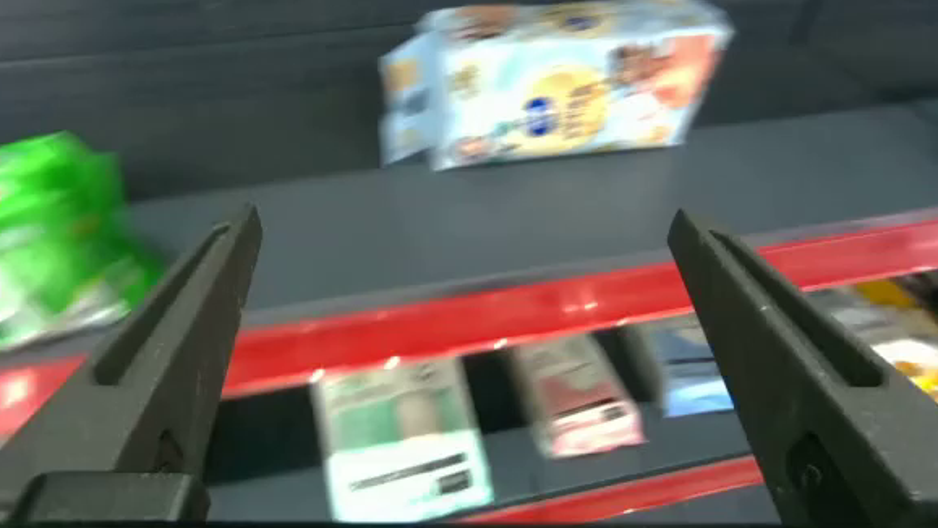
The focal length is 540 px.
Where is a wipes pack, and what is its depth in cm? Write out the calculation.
Pixel: (559, 78)
Edges: (549, 5), (564, 155)
Size in the image = √((564 − 549)² + (155 − 5)²) = 151 px
True size ≈ 11.2 cm
Distance = focal length × true size / size in the image = 540 × 11.2 / 151 = 40.1 cm
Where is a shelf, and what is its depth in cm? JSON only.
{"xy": [397, 224], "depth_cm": 40.8}
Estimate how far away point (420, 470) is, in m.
0.621
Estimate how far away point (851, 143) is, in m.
0.450
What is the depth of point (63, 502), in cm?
6.3
